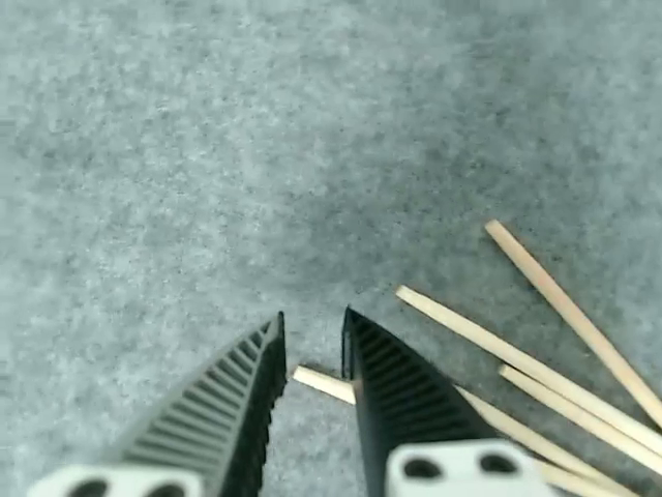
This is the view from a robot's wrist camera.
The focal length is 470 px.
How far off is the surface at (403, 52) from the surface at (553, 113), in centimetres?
Around 4.9 cm.

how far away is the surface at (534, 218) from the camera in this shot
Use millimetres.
Around 144 mm.

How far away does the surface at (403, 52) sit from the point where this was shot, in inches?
Around 5.6 in.

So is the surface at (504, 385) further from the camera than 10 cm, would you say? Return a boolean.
True

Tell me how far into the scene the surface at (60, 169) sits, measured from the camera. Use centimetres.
Around 14.2 cm.

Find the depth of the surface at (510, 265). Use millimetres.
Around 145 mm.

